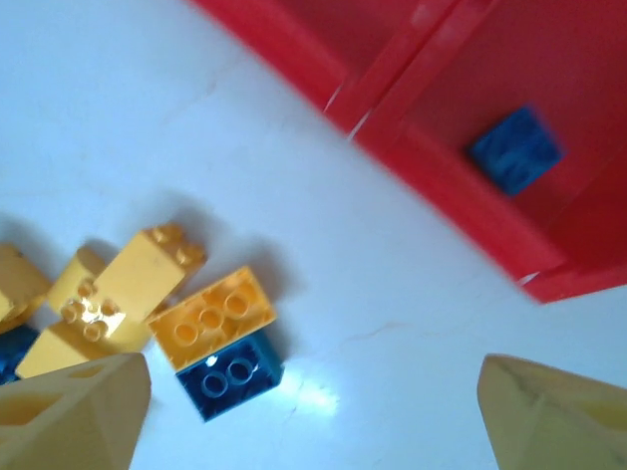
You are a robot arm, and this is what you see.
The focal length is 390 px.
Input: Now determine: the dark blue brick near (231, 378) or the red tray near (443, 164), which is farther from the camera?
Output: The dark blue brick.
Input: How much distance separates the camera from the orange-yellow brick near (213, 319)? No need to be exact. Don't use digits.
Output: Two hundred eight millimetres.
Input: Could you estimate how far pixel (474, 16) is from the camera? No need to be exact. Don't use digits.
Output: One hundred twenty-four millimetres.
Input: Quick check: how far is the red tray near (443, 164) from the dark blue brick near (231, 378)? No need to be exact. Don't use digits.
Output: One hundred fifty-one millimetres.
